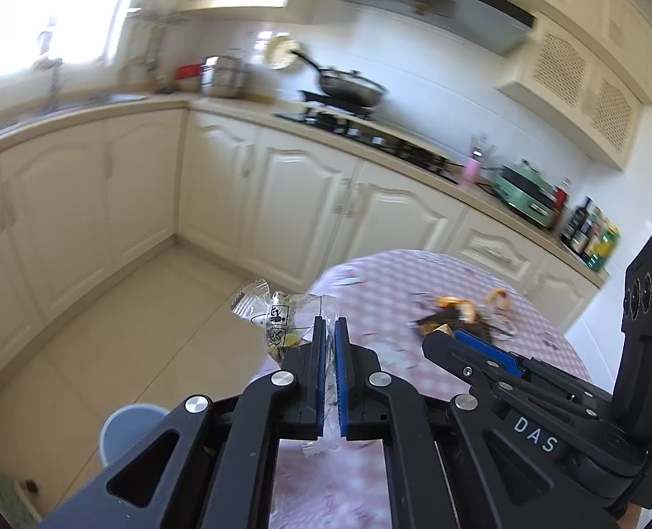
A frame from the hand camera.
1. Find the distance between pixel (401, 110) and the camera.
123.7 centimetres
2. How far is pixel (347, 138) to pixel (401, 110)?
57.1 centimetres
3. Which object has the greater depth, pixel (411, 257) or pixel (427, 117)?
Pixel (427, 117)
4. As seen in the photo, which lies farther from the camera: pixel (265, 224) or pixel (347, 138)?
Pixel (265, 224)
